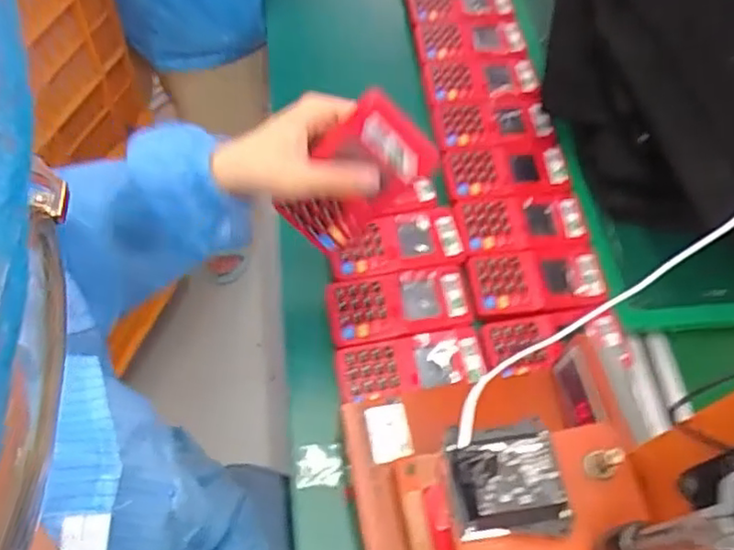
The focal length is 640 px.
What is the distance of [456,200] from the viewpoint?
619 millimetres

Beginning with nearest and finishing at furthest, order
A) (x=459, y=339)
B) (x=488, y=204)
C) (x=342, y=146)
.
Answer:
(x=342, y=146)
(x=459, y=339)
(x=488, y=204)

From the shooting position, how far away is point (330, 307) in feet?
1.832

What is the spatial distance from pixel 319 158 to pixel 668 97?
0.349m

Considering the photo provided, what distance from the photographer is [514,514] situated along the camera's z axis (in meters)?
0.327

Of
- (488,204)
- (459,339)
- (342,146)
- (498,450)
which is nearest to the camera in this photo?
(498,450)

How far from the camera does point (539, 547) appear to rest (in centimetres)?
33.9

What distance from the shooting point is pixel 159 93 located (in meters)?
1.023

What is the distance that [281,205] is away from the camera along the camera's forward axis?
1.476 feet

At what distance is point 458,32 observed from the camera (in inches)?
28.68

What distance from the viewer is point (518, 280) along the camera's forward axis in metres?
0.581

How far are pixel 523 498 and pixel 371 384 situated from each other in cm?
21.6

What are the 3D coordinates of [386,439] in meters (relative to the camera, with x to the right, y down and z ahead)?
(0.014, 0.117, 0.455)

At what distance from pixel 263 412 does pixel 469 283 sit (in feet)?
2.804

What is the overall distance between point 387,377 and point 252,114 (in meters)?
0.609

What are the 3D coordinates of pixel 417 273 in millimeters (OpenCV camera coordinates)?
(45, -1, 572)

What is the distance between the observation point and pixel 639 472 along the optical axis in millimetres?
351

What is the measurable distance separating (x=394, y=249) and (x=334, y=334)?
0.319 ft

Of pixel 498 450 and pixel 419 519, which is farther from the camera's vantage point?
pixel 419 519

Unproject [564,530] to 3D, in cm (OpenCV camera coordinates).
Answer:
(10.3, 13.3, 33.2)

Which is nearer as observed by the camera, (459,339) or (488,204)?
(459,339)

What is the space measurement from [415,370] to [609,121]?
0.290m

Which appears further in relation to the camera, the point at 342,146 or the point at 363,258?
the point at 363,258
